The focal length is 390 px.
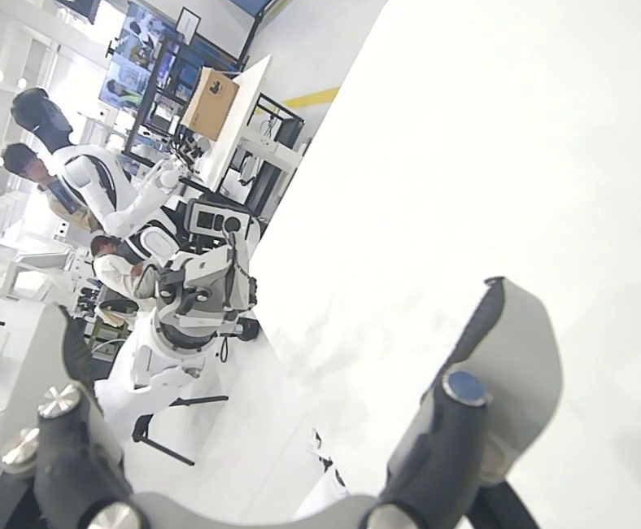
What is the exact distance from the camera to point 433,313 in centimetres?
34.7

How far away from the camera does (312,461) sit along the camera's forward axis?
4.684 ft

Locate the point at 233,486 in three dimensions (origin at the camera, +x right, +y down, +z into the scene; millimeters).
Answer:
(-452, 1187, 1843)

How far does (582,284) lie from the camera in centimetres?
26.5

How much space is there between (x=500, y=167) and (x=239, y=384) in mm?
2074

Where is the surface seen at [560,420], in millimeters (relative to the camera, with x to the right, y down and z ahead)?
(144, 96, 241)

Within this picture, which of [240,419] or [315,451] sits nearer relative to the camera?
[315,451]

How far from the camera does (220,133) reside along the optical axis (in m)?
1.80

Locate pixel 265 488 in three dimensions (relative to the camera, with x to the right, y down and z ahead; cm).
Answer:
(-24.6, 103.8, 161.5)

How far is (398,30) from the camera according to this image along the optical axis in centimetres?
60.2

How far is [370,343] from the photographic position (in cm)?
39.7

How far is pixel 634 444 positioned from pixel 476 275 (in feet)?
0.49

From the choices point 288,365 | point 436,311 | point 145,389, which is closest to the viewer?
point 436,311

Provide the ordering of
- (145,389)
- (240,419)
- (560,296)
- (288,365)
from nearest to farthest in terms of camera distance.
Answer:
1. (560,296)
2. (145,389)
3. (288,365)
4. (240,419)

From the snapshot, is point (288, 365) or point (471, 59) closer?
point (471, 59)

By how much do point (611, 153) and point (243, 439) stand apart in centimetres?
201.3

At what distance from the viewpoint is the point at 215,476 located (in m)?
2.04

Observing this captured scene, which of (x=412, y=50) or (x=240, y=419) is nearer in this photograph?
(x=412, y=50)

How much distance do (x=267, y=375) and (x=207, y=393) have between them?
847mm

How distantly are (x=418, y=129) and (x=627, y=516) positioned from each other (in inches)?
15.40

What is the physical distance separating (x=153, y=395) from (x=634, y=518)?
434 millimetres

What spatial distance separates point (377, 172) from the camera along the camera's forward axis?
50.4 centimetres

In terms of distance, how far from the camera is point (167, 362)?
0.39 metres
